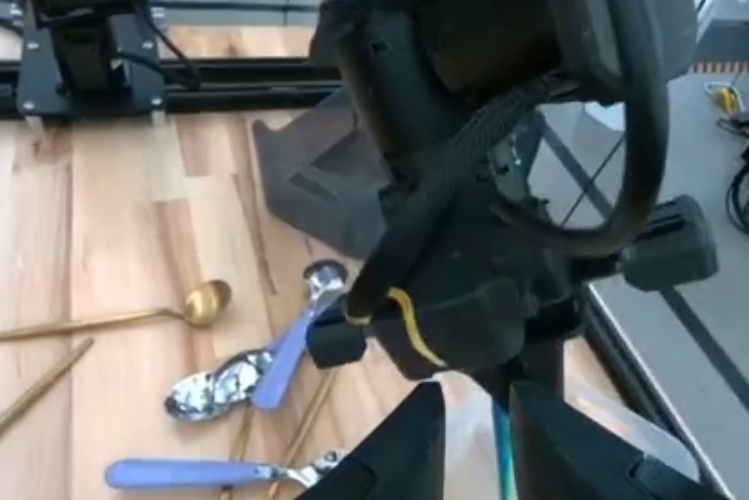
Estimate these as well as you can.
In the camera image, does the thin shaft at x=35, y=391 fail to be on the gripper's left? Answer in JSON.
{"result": "no"}
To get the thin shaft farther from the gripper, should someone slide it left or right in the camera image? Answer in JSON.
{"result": "left"}
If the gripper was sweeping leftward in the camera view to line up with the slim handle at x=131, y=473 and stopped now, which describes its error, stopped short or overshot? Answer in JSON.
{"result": "stopped short"}
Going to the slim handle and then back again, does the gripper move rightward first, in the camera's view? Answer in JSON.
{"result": "no"}
